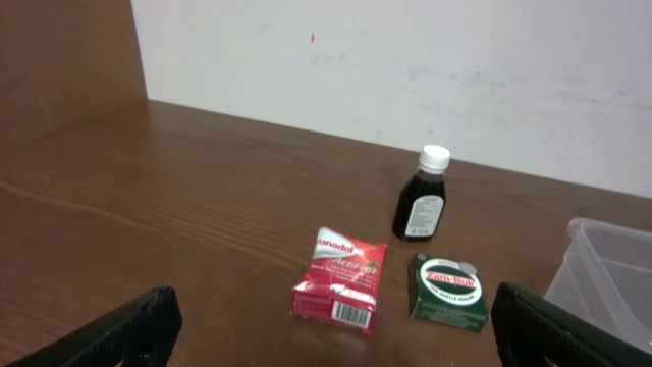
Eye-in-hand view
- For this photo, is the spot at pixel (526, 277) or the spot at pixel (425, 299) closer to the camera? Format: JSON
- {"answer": "spot at pixel (425, 299)"}
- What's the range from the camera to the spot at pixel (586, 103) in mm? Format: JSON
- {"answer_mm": 501}
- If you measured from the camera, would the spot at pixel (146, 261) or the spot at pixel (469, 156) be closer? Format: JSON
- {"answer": "spot at pixel (146, 261)"}
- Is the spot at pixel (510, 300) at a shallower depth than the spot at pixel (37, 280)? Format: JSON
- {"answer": true}
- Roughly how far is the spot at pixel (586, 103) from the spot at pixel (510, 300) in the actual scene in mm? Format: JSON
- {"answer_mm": 569}
